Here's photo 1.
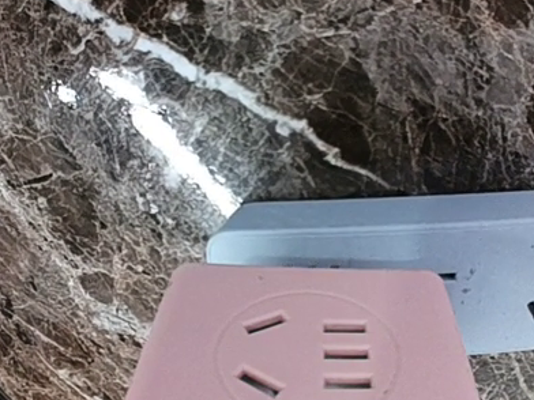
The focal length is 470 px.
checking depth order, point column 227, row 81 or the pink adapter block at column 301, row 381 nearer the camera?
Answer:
the pink adapter block at column 301, row 381
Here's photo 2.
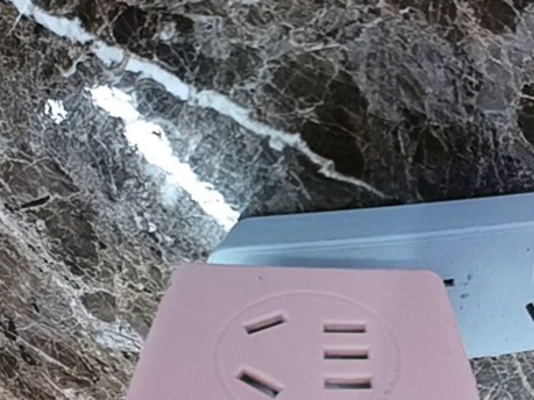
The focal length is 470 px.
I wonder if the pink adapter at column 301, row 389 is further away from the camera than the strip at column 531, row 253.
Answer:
no
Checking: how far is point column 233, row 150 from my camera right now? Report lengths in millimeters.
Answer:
146 millimetres
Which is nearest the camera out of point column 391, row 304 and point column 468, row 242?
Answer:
point column 391, row 304
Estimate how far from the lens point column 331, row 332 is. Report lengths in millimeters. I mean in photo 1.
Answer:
80 millimetres
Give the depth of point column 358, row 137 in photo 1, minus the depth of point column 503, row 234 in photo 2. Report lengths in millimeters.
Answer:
26 millimetres
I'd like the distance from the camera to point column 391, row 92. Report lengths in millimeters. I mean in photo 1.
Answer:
130 millimetres
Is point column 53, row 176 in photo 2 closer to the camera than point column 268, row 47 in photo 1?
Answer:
no
